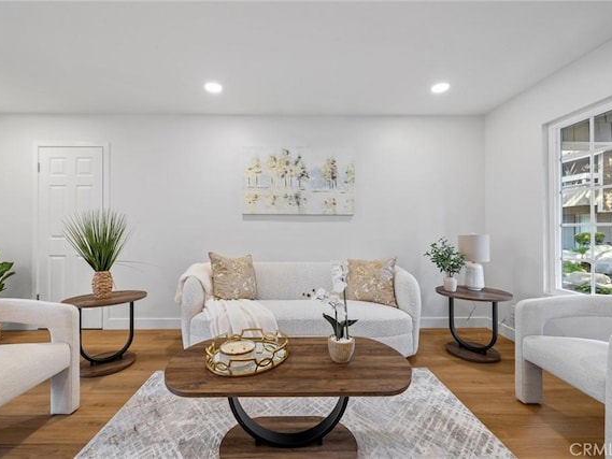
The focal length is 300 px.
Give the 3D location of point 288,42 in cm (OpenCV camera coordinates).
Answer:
(-13, -133, 211)

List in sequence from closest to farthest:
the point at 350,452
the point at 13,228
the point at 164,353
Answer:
the point at 350,452, the point at 164,353, the point at 13,228

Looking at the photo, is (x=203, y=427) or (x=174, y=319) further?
(x=174, y=319)

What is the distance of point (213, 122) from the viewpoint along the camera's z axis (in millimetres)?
3460

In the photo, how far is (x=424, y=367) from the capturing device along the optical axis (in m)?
2.58

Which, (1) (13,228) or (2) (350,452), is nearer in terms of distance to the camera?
(2) (350,452)

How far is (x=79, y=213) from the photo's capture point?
133 inches

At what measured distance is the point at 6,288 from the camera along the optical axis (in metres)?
3.31

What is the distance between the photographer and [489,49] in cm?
227

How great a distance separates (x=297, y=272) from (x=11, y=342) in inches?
119

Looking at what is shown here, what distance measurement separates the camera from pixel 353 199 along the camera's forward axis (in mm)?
3512

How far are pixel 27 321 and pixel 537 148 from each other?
4337mm

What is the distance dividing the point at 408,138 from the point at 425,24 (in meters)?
1.71

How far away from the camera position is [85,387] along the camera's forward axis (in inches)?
85.7

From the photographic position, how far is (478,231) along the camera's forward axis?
11.9 feet

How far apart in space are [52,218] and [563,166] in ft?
17.4

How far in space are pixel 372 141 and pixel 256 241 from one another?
181 centimetres

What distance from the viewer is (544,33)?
210 centimetres

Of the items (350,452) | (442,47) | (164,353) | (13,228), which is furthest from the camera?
(13,228)

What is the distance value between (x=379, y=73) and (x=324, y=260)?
2.00 metres

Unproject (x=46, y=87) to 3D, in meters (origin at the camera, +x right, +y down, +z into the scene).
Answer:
(-2.45, -1.34, 2.73)

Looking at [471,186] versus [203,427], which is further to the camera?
[471,186]

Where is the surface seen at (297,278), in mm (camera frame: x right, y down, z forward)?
(-98, 530, 3190)
